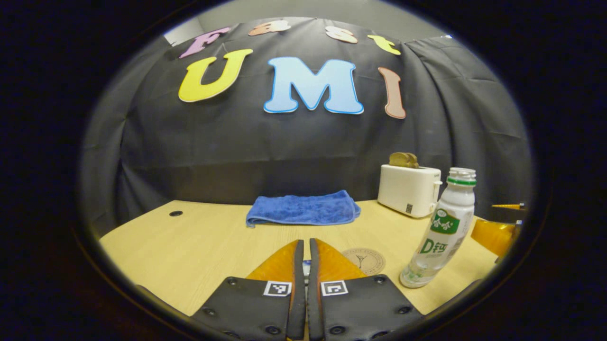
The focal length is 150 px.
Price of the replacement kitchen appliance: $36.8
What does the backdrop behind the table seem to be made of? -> Dark fabric
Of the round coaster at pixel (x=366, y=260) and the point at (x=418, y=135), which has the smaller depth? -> Pretty sure it's the round coaster at pixel (x=366, y=260).
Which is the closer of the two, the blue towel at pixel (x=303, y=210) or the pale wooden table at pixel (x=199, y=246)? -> I'd say the pale wooden table.
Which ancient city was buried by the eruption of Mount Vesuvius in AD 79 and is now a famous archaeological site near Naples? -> The city was Pompeii.
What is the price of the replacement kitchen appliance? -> The replacement kitchen appliance costs $36.8.
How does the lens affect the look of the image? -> It gives a wide fisheye view, with curved distortion and a dark border around the picture.
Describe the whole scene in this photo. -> A gripper with orange and black fingers reaches over a pale wooden table holding a blue towel, a white toaster with bread in it, a bottle and a round coaster. Behind the table hangs a dark backdrop decorated with large colourful letters.
